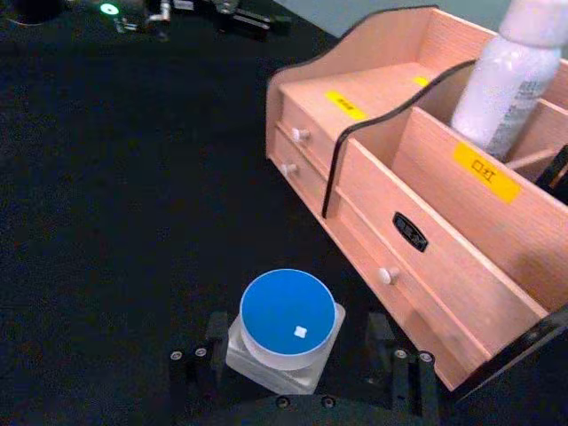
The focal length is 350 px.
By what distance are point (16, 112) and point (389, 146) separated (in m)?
0.432

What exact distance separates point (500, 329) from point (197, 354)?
0.504ft

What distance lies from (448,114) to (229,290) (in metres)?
0.231

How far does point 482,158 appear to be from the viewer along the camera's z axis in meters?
0.224

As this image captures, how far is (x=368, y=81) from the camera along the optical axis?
13.46 inches

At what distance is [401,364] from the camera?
0.132 m

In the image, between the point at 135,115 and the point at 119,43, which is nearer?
the point at 135,115

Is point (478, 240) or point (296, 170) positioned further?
point (296, 170)

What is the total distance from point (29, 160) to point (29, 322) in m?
0.196

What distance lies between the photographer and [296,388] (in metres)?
0.199

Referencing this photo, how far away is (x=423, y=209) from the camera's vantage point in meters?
0.207

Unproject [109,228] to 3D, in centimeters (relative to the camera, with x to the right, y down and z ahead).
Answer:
(-14.9, 1.3, 30.2)

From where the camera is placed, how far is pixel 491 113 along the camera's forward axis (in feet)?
0.730

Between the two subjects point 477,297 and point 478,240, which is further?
point 478,240

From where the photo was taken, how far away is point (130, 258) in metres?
0.281

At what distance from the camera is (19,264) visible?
0.272 meters

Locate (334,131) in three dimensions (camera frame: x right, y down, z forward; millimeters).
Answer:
(41, -64, 275)
